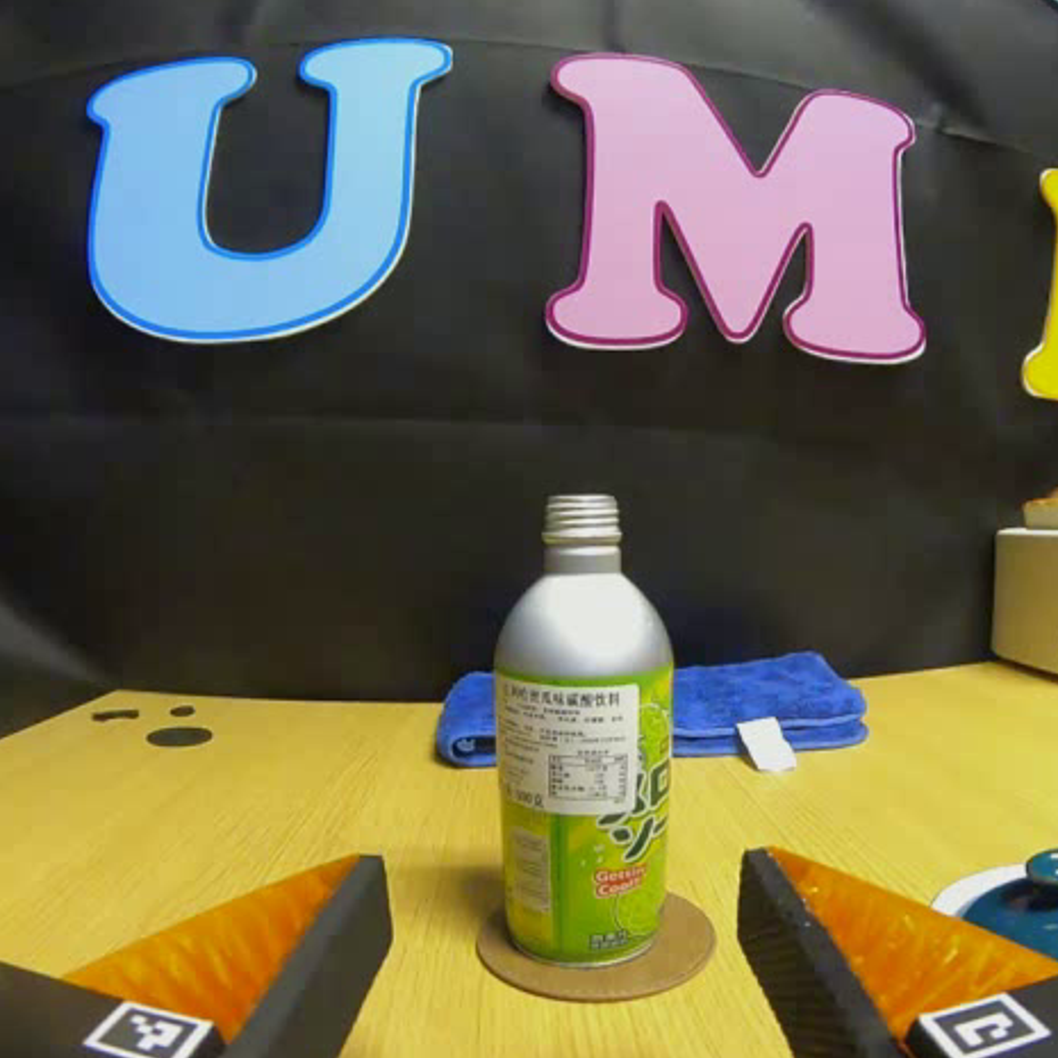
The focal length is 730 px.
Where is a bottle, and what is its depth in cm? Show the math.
Position in the image: (585, 645)
Edges: (497, 730), (670, 730)
Size in pixels = 670 - 497 = 173 px
Actual size ~ 6.1 cm
Depth = focal length * actual size / size in pixels = 730 * 6.1 / 173 = 25.7 cm
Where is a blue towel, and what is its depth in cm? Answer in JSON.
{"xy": [788, 690], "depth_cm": 56.9}
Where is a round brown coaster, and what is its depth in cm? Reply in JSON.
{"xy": [676, 956], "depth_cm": 24.3}
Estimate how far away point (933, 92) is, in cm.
57.6
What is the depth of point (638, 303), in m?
0.55
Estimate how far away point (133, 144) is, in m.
0.45
